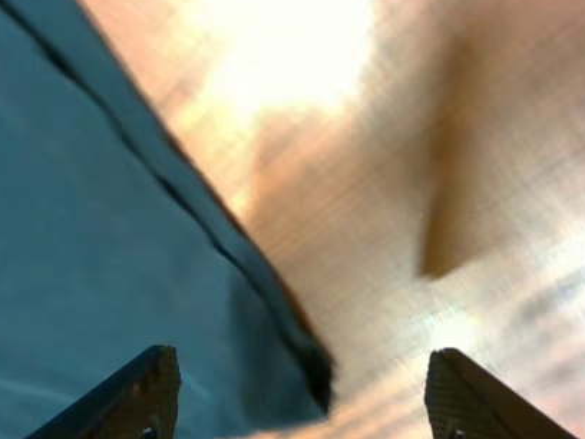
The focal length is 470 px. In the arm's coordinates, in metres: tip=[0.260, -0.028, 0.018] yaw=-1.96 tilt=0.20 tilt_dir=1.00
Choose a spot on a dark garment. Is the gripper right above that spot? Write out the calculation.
Dark garment: pixel (52, 253)
Going straight down, the gripper lands at: (322, 296)
Offset right in the picture ≈ -0.080 m
Offset up in the picture ≈ 0.003 m
Picture right, in the arm's axes = (cos(yaw), sin(yaw)) = (cos(-1.96), sin(-1.96)) = (-0.379, -0.925)
Picture up, in the arm's axes = (-sin(yaw), cos(yaw)) = (0.925, -0.379)
Move = offset right * picture right + offset up * picture up = -0.080 * (-0.379, -0.925) + 0.003 * (0.925, -0.379) = (0.033, 0.073) m
Goal = tip + move = (0.260, -0.028) + (0.033, 0.073) = (0.293, 0.045) m
Distance to move = sqrt(0.033^2 + 0.073^2) = 0.080 m
Lined up (within 0.02 m)? 0.080 >= 0.02, so no
